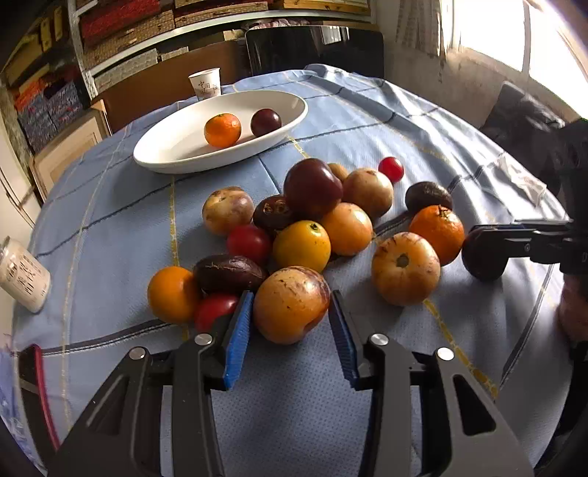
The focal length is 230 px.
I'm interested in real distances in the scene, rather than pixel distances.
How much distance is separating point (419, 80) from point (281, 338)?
174.9 cm

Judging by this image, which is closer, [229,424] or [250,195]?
[229,424]

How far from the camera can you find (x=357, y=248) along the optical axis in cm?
15.0

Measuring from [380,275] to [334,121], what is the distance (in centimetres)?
27.6

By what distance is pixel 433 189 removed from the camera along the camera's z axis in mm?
151

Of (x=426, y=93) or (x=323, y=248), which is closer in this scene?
(x=323, y=248)

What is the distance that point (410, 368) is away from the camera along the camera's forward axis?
0.062m

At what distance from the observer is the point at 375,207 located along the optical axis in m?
0.165

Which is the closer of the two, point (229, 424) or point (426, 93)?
point (229, 424)

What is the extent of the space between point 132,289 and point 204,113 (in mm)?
331

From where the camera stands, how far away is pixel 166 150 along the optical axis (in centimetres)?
28.0

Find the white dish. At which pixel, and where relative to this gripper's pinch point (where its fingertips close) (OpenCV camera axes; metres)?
(173, 146), offset (-0.180, -0.180, 0.160)

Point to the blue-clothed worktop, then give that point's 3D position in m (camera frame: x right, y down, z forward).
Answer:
[325,416], at (0.018, 0.093, 0.093)

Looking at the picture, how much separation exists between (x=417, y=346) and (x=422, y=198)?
0.111m

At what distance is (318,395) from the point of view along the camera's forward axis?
0.336 ft

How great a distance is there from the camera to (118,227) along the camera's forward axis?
202 mm

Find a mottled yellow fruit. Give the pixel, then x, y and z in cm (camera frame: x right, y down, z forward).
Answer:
[289,304], at (-0.1, 2.9, 10.3)

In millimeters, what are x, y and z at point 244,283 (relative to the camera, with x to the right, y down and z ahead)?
(-25, 23, 122)

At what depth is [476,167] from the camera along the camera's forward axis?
0.733 ft

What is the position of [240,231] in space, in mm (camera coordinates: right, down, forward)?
(-34, -7, 151)
